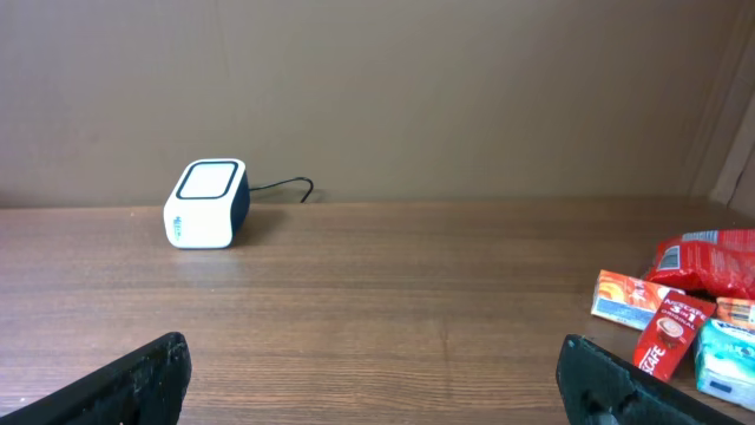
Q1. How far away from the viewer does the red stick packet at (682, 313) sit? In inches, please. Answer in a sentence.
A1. Relative to the camera, the red stick packet at (682, 313) sits at a depth of 12.9 in.

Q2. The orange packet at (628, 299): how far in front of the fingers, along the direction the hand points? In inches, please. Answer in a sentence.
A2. Measured along the approach axis, the fingertips are short of the orange packet at (628, 299) by 8.8 in.

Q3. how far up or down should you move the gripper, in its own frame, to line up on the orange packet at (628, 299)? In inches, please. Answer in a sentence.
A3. In the tool frame, the vertical correction needed to align with the orange packet at (628, 299) is 6.0 in down.

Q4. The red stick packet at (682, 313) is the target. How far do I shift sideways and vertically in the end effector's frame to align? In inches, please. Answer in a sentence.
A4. To center the red stick packet at (682, 313) on the tool axis, the gripper moves 10.5 in right and 5.7 in down.

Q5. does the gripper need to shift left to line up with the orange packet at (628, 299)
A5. No.

